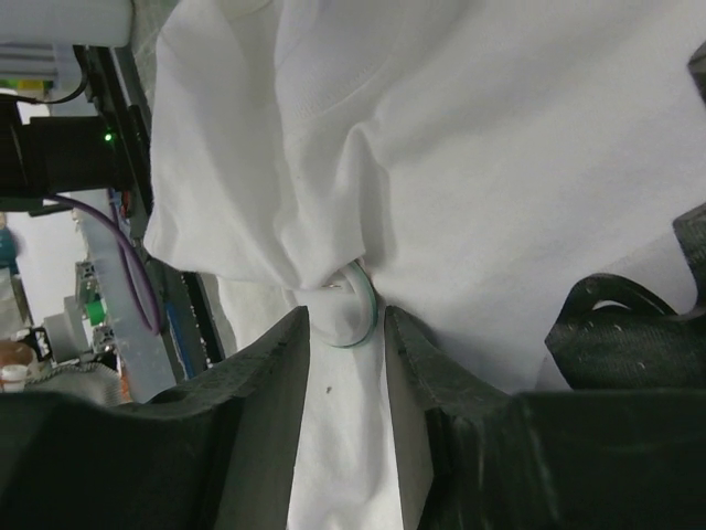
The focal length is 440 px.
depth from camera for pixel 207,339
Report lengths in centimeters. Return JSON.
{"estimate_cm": 33.9}
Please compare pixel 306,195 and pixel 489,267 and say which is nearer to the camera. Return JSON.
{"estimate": "pixel 489,267"}
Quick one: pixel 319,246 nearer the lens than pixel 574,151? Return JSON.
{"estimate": false}
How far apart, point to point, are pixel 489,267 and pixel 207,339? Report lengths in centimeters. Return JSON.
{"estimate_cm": 28.2}
